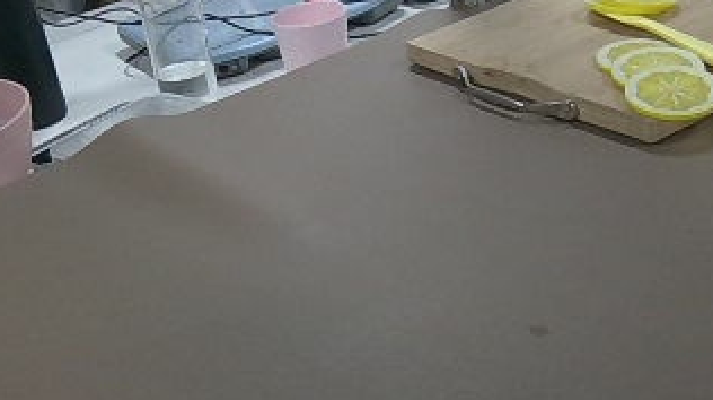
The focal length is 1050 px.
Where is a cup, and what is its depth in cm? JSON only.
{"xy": [310, 28], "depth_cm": 100.4}
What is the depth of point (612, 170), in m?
0.617
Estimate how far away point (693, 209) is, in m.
0.566
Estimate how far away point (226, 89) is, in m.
1.120
